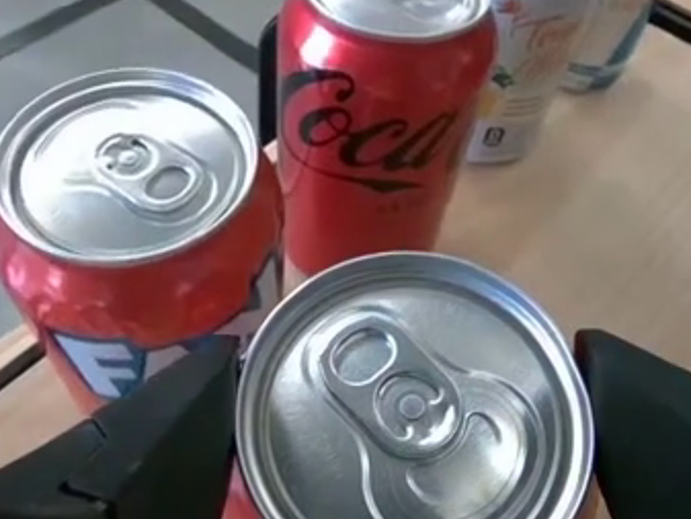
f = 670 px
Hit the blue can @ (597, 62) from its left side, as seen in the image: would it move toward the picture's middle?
no
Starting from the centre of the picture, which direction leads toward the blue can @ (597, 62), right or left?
right
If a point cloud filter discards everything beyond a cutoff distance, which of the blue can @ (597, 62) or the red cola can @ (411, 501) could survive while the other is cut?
the red cola can
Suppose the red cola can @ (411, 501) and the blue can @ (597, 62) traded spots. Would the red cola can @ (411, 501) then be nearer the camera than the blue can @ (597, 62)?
no
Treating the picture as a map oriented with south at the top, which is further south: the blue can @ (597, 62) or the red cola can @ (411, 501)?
the blue can
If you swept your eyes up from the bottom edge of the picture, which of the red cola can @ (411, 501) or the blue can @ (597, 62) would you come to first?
the red cola can
